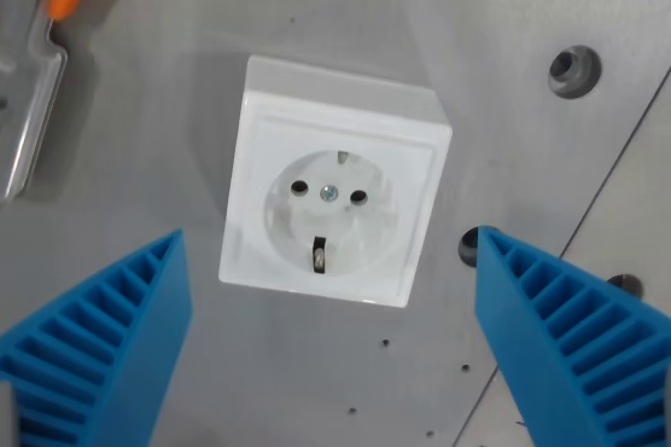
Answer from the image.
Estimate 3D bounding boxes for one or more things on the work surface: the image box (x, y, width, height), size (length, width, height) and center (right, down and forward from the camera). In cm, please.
- white power socket: [218, 57, 233, 250], [6.1, 5.9, 5.1], [-0.3, -1.5, 23.6] cm

